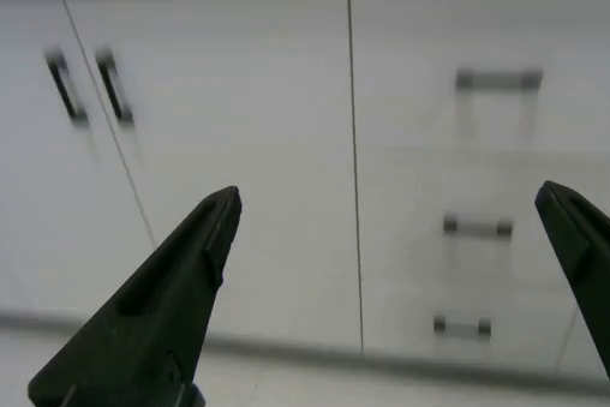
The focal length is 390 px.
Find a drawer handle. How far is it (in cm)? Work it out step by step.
Position in the image: (521, 82)
Opposite edges: (455, 80), (542, 80)
Apparent size = 542 - 455 = 87 px
Real size ≈ 10.6 cm
Distance = focal length * real size / apparent size = 390 * 10.6 / 87 = 47.5 cm
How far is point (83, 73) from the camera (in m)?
0.571
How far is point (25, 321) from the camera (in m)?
0.976
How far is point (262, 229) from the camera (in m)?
0.661
